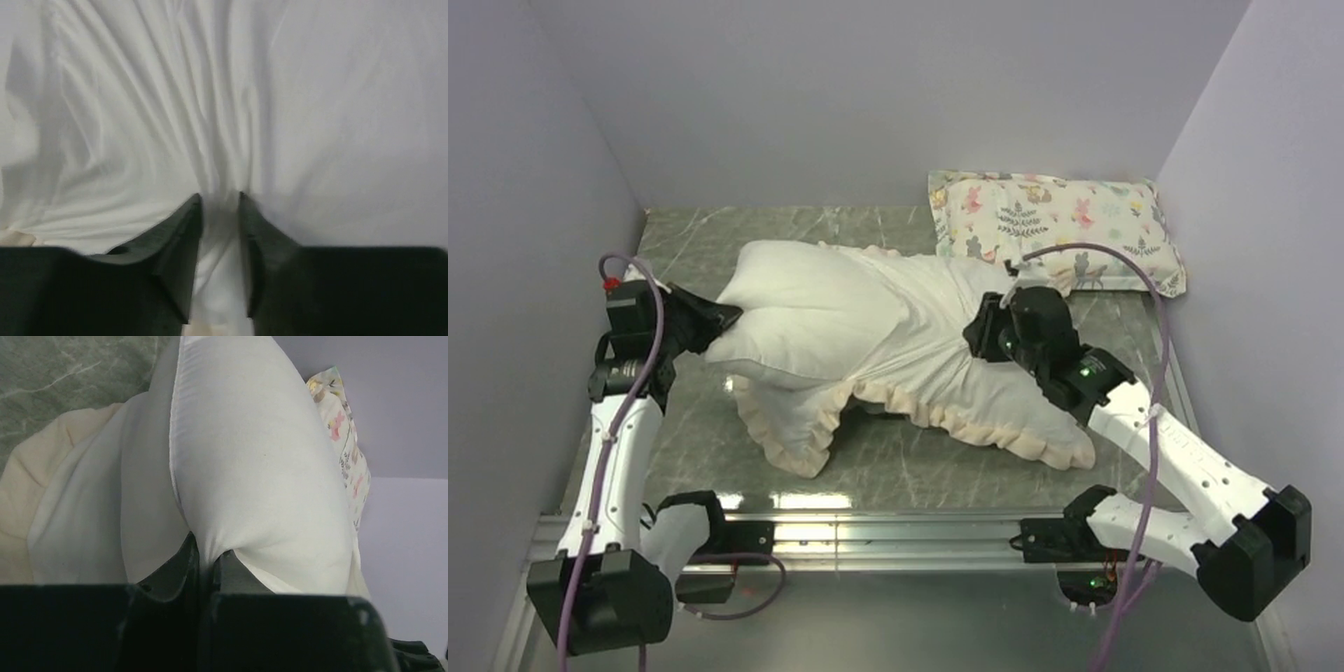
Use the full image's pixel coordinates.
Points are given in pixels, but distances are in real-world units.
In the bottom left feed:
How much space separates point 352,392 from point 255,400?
1.890ft

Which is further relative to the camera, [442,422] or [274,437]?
[442,422]

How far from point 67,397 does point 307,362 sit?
49.0 centimetres

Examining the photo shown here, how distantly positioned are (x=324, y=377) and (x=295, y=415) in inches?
19.90

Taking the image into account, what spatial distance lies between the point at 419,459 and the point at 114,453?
2.803 feet

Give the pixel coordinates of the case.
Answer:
[77,525]

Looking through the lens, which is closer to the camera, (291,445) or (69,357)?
(291,445)

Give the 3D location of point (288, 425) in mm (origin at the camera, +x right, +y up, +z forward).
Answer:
(39, 48, 161)

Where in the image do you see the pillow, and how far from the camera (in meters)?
(259, 476), 0.139 meters

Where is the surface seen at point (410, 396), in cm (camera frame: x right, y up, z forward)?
(40.3, 23.5, 58.2)

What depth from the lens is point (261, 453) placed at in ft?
0.473

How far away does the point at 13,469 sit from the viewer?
0.234 m

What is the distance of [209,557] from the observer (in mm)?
106

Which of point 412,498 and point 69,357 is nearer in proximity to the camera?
point 69,357

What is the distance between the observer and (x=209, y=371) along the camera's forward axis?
16.2 centimetres

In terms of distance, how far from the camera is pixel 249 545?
13.0 cm

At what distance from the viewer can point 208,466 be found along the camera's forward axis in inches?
5.35

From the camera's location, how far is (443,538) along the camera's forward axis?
0.771 m

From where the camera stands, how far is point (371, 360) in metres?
0.530
